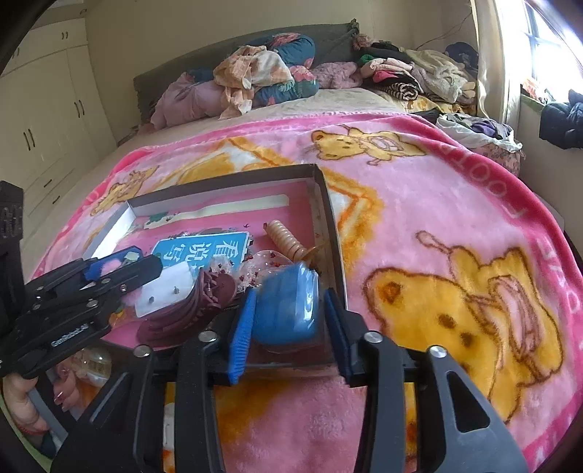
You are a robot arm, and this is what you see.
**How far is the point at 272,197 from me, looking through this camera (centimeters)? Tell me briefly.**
Looks like 28.0 centimetres.

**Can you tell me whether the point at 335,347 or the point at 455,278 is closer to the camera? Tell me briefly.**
Going with the point at 335,347.

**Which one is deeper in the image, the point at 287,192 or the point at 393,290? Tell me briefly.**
Probably the point at 287,192.

